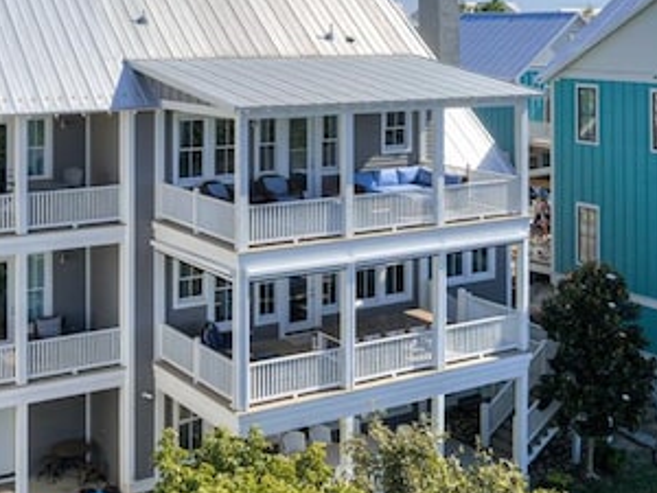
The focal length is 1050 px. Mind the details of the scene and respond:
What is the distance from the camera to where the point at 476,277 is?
2547 centimetres

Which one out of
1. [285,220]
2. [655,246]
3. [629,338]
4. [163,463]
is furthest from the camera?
[655,246]

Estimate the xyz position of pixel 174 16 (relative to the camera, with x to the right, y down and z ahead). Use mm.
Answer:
(-3314, -4932, 22323)

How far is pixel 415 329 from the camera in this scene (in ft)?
72.1

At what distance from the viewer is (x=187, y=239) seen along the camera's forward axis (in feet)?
64.9

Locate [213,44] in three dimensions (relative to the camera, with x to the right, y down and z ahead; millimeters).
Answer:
(-2469, -4311, 22367)

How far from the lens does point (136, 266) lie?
2046 centimetres

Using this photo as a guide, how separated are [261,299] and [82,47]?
6.33 m

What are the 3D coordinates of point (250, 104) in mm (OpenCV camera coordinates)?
(-1357, -2463, 18147)

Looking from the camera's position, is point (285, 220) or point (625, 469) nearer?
point (285, 220)

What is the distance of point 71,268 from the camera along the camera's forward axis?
2089 cm

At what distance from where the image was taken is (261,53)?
2284cm

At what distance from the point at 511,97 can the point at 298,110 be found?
4977 mm

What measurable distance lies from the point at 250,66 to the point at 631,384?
10486mm

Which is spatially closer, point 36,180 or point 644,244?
point 36,180

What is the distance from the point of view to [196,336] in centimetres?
2130

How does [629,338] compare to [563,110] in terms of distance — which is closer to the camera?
[629,338]

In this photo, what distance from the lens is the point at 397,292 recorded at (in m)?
24.3

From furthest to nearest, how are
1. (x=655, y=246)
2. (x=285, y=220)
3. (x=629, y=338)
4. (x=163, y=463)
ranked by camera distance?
(x=655, y=246) → (x=629, y=338) → (x=285, y=220) → (x=163, y=463)

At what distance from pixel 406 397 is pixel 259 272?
414cm

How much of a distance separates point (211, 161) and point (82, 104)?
3.36 meters

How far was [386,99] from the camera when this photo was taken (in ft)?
64.6

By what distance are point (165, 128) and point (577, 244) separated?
13.8 metres
